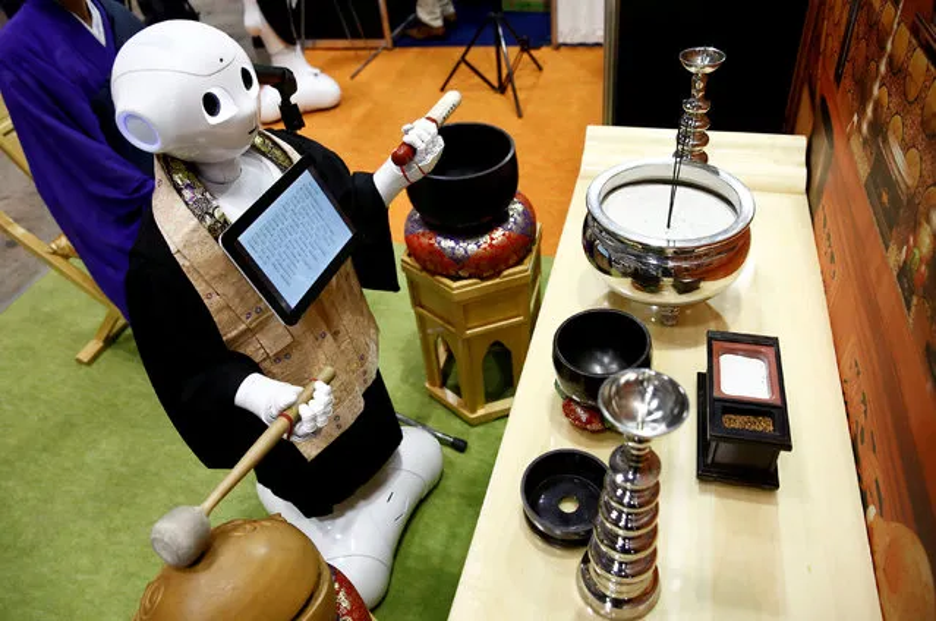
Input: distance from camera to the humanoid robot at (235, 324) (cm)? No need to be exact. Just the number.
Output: 147
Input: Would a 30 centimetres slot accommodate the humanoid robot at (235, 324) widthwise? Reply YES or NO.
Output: NO
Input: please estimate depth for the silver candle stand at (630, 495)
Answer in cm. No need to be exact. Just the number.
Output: 111
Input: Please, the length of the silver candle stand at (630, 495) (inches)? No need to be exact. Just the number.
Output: 12
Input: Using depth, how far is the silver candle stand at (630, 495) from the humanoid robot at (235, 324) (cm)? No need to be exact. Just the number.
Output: 69
